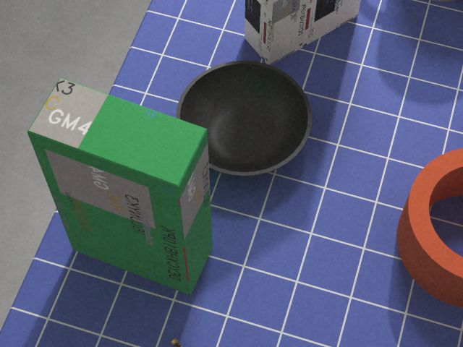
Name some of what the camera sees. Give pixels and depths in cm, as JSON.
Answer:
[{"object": "box", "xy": [127, 183], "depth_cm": 50.7}]

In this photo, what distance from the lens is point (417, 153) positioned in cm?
68.7

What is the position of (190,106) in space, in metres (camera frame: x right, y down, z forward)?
(-0.032, -0.052, 0.685)

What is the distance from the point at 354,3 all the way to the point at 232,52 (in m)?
0.11

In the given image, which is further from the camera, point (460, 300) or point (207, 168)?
point (460, 300)

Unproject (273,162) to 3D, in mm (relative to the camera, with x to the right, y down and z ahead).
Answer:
(32, -8, 670)

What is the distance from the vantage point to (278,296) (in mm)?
631

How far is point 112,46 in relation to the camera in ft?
5.77

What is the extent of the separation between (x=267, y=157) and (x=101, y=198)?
0.18 m

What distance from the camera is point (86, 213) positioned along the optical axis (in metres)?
0.57

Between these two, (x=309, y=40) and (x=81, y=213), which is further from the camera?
(x=309, y=40)

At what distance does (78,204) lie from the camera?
0.57 m

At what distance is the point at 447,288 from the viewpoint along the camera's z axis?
610 millimetres

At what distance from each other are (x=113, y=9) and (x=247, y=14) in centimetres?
114.3

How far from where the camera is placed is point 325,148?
0.69 meters

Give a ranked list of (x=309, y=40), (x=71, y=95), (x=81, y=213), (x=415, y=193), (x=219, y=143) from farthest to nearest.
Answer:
(x=309, y=40)
(x=219, y=143)
(x=415, y=193)
(x=81, y=213)
(x=71, y=95)

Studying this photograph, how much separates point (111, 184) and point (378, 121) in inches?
10.47

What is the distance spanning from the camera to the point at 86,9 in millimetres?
1803
